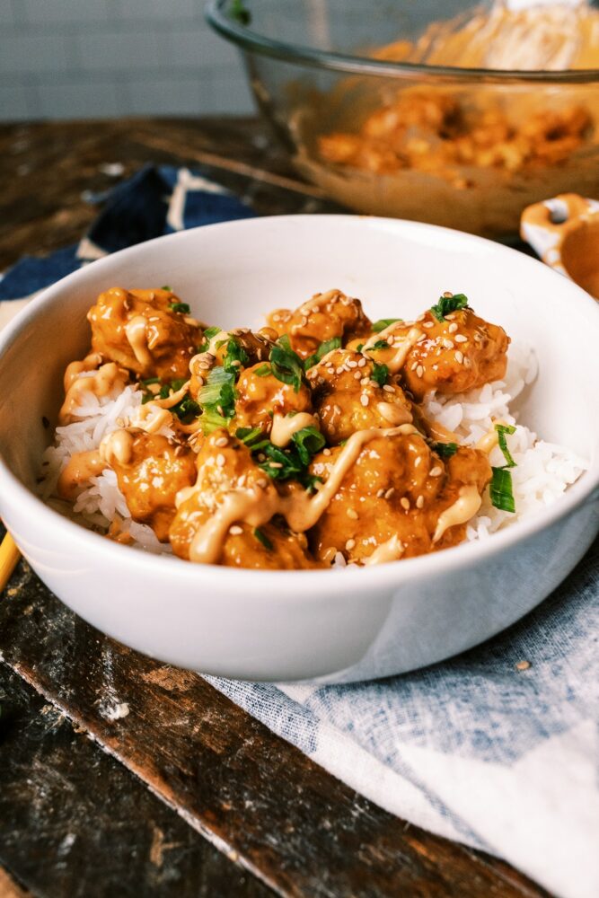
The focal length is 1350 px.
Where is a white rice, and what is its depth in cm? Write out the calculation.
Pixel: (448, 411)
Opposite edges: (44, 470), (583, 461)
Size in pixels = sqrt((583 - 44)**2 + (470 - 461)**2) = 539 px
True size ~ 15.6 cm
Depth = focal length * true size / size in pixels = 1350 * 15.6 / 539 = 39.1 cm
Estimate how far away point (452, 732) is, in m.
0.33
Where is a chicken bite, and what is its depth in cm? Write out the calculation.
Pixel: (398, 499)
Opposite edges: (312, 530), (489, 474)
Size in pixels = sqrt((489 - 312)**2 + (530 - 474)**2) = 186 px
True size ~ 4.8 cm
Depth = focal length * true size / size in pixels = 1350 * 4.8 / 186 = 34.8 cm
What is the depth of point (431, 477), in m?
0.35
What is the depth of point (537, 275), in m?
0.42
